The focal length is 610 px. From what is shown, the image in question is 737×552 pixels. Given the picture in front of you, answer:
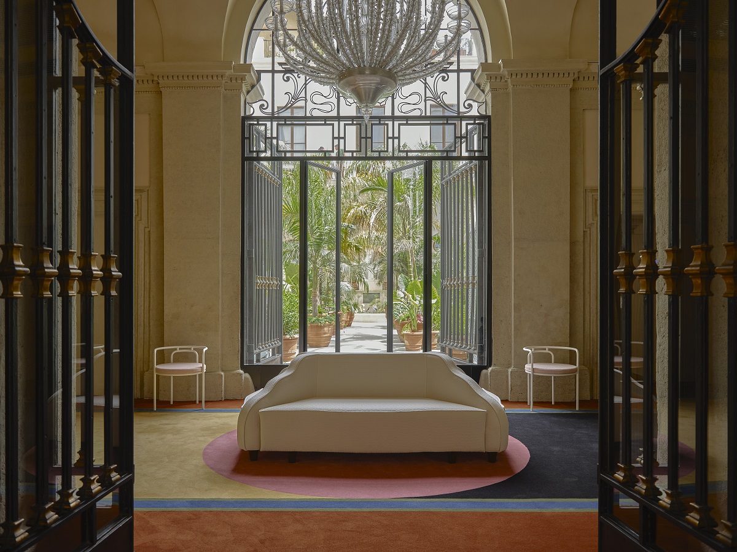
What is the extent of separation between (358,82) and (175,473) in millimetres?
2774

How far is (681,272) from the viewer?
5.83 feet

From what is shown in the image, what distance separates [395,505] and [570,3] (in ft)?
18.9

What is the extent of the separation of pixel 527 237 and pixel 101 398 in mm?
4641

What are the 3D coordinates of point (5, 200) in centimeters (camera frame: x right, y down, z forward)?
(-92, -19, 155)

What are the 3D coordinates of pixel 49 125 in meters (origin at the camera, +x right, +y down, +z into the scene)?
(-1.00, -0.47, 1.92)

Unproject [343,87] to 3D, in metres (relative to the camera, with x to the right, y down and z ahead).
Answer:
(-0.16, -1.15, 3.74)

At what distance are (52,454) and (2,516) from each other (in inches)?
16.3

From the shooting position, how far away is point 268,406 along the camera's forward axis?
172 inches

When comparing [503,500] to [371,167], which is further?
[371,167]

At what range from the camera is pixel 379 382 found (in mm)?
4824

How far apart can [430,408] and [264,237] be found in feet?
12.1

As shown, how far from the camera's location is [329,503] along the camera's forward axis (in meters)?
3.44

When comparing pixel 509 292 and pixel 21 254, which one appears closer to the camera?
pixel 21 254

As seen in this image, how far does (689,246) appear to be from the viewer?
2119mm

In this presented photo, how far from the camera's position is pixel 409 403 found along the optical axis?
177 inches

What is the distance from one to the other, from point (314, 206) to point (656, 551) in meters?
11.0

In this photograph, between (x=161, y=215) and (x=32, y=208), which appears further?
(x=161, y=215)

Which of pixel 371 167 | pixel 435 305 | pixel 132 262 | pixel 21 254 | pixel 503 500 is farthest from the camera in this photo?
pixel 371 167

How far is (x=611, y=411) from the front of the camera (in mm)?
2320

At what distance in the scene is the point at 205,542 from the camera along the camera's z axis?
9.48 ft

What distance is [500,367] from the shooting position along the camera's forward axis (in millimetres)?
6820

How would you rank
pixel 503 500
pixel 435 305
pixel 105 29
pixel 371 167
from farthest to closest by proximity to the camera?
pixel 371 167 > pixel 435 305 > pixel 105 29 > pixel 503 500
